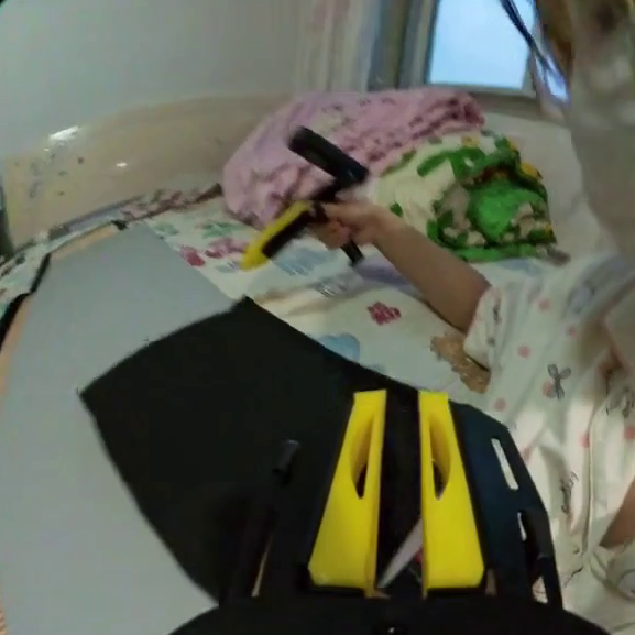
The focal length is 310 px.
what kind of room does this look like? a bedroom
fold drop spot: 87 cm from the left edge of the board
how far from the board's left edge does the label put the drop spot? 87 cm
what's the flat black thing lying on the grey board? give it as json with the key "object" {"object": "piece of black fabric"}
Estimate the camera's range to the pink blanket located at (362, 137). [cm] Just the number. 94.0
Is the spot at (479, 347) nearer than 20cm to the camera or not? Nope.
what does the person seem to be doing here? handling a piece of dark fabric with hand-held grippers
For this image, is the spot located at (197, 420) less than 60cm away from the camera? Yep.
